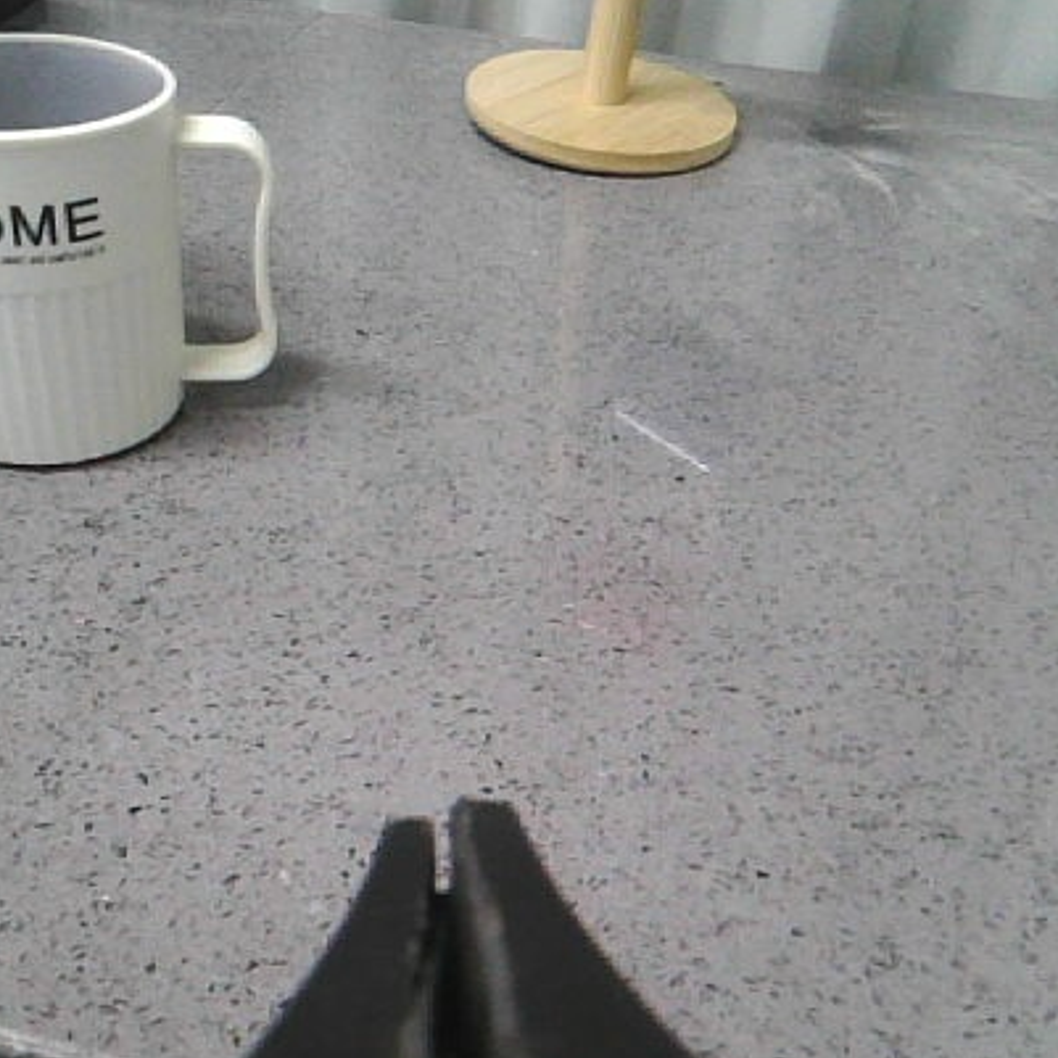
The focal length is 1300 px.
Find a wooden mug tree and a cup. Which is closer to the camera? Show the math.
Wooden mug tree: at (597, 109), depth ≈ 59.6 cm
Cup: at (17, 154), depth ≈ 30.6 cm
Comparison: 30.6 < 59.6
Answer: cup
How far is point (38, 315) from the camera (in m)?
0.334
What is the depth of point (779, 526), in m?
0.365
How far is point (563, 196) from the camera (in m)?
0.544
